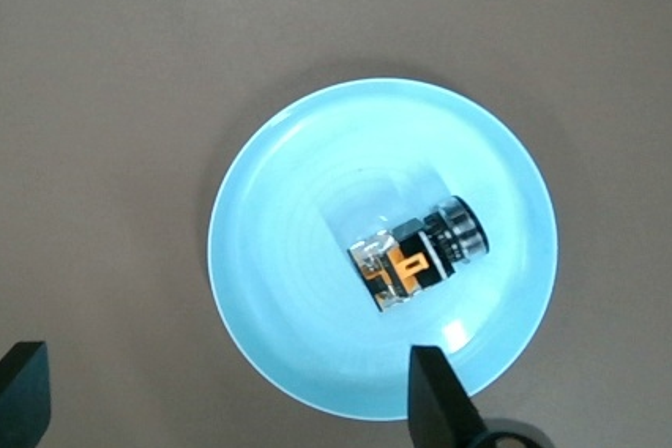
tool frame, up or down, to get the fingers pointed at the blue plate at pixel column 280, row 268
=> Down
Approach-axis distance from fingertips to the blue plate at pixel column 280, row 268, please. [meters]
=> Around 0.177 meters
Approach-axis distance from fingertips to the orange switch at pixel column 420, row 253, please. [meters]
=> Around 0.145 meters
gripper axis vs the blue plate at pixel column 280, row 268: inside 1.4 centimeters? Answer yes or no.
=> No
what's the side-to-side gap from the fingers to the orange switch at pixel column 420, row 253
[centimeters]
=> Right: 8.8 centimeters
